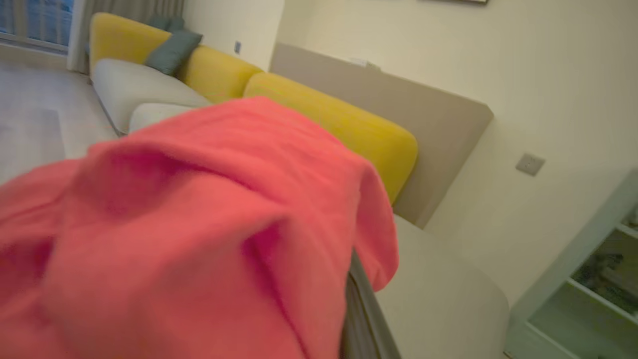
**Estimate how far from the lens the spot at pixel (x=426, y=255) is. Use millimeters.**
about 757 mm

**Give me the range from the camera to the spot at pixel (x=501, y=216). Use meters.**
about 1.154 m

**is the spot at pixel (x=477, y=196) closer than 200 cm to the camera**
yes

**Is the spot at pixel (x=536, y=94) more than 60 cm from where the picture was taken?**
yes

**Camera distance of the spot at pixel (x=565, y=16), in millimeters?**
about 1015 mm

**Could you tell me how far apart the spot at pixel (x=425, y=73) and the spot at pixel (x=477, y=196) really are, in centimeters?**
about 76.9 cm

